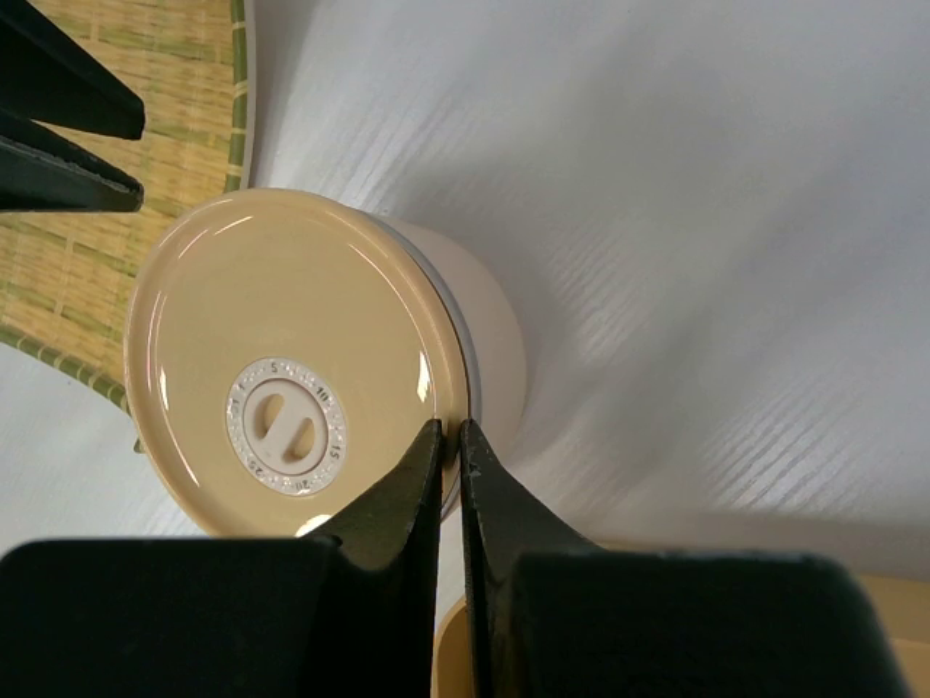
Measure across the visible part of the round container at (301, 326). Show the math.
True size ~ 13.2 cm
Edges: (125, 362), (523, 362)
Apparent size = 523 - 125 = 398 px
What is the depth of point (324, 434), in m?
0.165
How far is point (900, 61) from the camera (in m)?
0.162
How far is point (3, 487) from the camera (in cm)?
33.9
